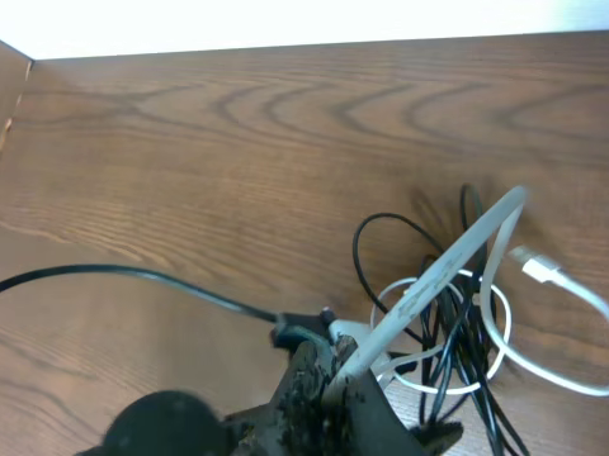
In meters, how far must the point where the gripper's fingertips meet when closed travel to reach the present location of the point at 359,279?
0.396

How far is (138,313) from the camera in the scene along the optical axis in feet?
1.996

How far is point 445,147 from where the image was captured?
475mm

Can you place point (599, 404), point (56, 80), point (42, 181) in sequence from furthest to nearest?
point (56, 80)
point (42, 181)
point (599, 404)

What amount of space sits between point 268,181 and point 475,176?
264 millimetres

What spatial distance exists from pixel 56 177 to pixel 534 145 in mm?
764

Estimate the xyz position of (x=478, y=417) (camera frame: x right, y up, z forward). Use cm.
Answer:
(17.4, -18.9, 40.5)

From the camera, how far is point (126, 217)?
0.660m

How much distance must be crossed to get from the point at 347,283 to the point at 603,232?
0.269 m

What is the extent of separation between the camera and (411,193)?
0.480 meters

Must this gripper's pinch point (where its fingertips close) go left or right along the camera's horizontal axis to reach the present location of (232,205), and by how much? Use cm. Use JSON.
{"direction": "left", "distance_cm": 10.2}

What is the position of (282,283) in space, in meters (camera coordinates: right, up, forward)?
(-0.028, -0.070, 0.524)

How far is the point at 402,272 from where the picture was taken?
46.6cm

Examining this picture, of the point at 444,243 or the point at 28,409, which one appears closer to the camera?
the point at 444,243

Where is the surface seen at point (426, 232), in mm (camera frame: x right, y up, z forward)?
(139, -5, 464)

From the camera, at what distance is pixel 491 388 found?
16.00 inches

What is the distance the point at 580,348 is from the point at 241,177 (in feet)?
1.463

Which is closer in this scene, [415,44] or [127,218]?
[415,44]

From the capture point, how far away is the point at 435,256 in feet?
1.490

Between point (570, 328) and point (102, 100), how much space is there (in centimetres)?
78.6

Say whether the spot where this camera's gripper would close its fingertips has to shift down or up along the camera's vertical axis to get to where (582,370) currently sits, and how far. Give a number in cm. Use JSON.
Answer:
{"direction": "down", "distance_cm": 10.0}

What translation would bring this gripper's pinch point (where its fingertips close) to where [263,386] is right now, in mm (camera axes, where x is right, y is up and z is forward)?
(-52, -161, 411)

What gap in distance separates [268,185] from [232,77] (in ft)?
0.637

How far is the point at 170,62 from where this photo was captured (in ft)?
2.274

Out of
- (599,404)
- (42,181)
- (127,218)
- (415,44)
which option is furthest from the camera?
(42,181)

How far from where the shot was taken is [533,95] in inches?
17.62
